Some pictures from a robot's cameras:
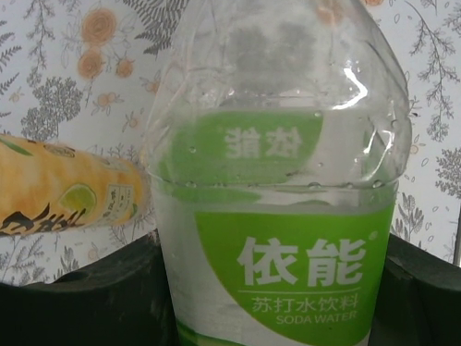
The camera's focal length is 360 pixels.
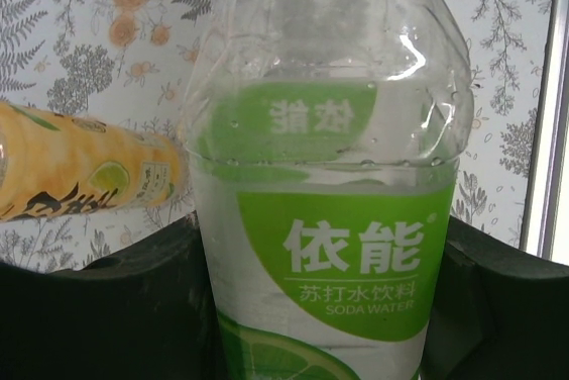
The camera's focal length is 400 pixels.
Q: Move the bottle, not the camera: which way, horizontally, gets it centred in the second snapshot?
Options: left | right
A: right
